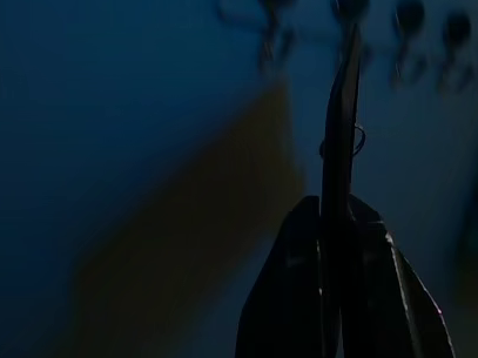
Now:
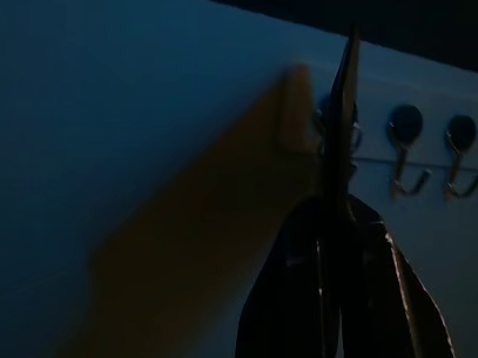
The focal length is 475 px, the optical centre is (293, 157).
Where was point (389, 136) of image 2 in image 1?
[334, 11]
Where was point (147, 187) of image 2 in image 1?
[64, 41]
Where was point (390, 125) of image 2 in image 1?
[335, 0]
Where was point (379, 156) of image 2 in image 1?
[323, 29]
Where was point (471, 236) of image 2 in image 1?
[417, 125]
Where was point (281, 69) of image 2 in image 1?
out of view
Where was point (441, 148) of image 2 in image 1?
[387, 29]
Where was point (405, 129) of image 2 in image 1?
[350, 3]
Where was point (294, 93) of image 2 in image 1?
out of view
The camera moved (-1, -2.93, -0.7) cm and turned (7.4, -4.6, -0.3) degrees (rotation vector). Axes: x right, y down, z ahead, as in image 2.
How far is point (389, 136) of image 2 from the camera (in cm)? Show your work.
Same point in image 1: (334, 11)
Lens distortion: small
With the camera's turn undone = (334, 11) rotated by (-7.4, 4.6, 0.3) degrees = (372, 75)
Shift in y = 75 - 136 = -61 px
Pixels from centre = 75 - 157 = -82 px
Depth = (focal length * move down - pixels from centre * move ahead) / shift = (475 * (-2.93) - (-82) * (-0.7)) / (-61) = (-1391.75 - 57.4) / (-61) = -1449.15 / (-61) = 23.8 cm
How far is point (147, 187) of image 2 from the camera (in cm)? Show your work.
Same point in image 1: (64, 41)
Lens distortion: small
With the camera's turn undone = (64, 41) rotated by (-7.4, 4.6, 0.3) degrees = (114, 106)
Shift in y = 106 - 187 = -81 px
Pixels from centre = 106 - 157 = -51 px
Depth = (focal length * move down - pixels from centre * move ahead) / shift = (475 * (-2.93) - (-51) * (-0.7)) / (-81) = (-1391.75 - 35.7) / (-81) = -1427.45 / (-81) = 17.6 cm
